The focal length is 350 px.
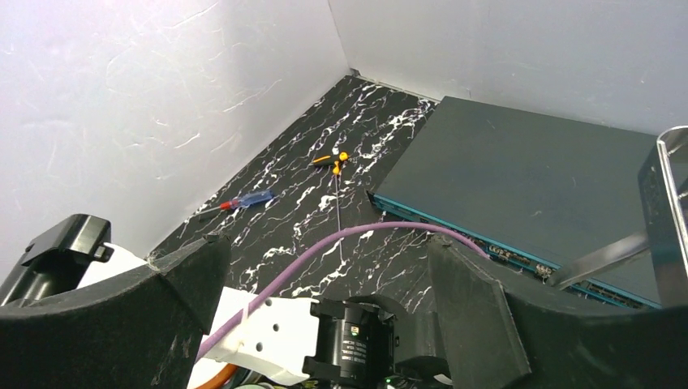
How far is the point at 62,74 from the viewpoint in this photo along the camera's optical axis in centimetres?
54.2

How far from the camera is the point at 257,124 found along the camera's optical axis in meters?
0.842

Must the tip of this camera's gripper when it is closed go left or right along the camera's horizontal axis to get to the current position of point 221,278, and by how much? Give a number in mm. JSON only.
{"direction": "left", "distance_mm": 41}

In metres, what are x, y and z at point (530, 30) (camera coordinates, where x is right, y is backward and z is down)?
(0.311, -0.584, -0.282)

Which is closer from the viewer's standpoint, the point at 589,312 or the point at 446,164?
the point at 589,312

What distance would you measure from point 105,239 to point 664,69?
71.0 cm

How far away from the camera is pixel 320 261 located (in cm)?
64.0

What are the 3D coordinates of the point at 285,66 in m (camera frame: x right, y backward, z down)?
(-0.141, -0.834, -0.312)

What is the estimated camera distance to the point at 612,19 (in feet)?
1.630

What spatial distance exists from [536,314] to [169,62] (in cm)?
73.6

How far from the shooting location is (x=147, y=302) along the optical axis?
8.7 cm

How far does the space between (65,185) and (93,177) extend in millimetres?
44

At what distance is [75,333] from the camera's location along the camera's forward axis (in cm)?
6.4

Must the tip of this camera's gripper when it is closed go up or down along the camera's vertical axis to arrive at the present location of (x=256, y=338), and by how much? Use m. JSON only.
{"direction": "down", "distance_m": 0.091}

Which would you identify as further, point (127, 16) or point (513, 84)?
point (513, 84)

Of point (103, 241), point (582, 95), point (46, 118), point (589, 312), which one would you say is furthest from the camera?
point (582, 95)

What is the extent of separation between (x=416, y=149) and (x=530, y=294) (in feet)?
2.033

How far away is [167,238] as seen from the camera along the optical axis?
2.574ft

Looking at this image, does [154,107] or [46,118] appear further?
[154,107]

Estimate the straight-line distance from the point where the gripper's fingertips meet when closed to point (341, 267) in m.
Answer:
0.483

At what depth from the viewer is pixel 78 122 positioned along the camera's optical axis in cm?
58.3

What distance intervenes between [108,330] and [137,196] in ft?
2.407

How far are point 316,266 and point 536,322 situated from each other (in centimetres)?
58.6

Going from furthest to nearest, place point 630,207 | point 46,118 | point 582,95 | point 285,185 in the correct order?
point 285,185, point 582,95, point 46,118, point 630,207

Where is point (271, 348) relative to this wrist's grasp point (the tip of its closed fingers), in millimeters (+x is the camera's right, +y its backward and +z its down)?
(-49, -123, 100)

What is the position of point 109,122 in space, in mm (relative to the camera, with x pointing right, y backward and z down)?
(-415, -616, -133)

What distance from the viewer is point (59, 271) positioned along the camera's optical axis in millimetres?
266
